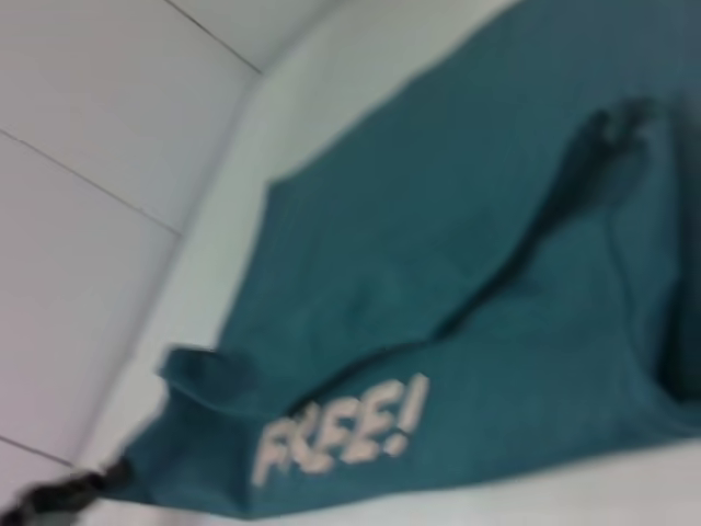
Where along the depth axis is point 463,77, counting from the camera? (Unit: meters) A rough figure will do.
0.57 m from the camera.
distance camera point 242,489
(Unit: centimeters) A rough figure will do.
Close to 49 cm.
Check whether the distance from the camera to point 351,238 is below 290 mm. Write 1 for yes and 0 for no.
0
